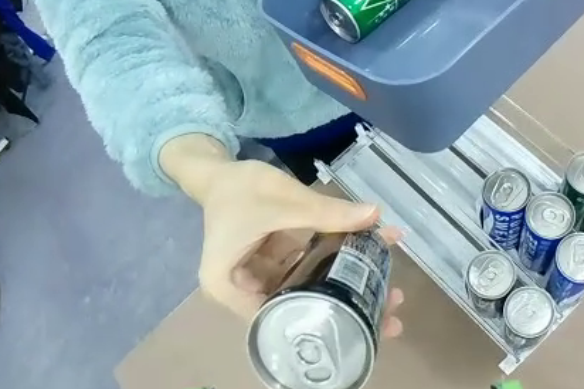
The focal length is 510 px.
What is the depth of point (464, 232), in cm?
65.0
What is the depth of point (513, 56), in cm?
35.8
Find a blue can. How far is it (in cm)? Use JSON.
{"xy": [549, 210], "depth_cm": 49.4}
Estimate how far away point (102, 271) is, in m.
1.83
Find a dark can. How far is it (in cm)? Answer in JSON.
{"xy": [313, 334], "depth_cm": 19.6}
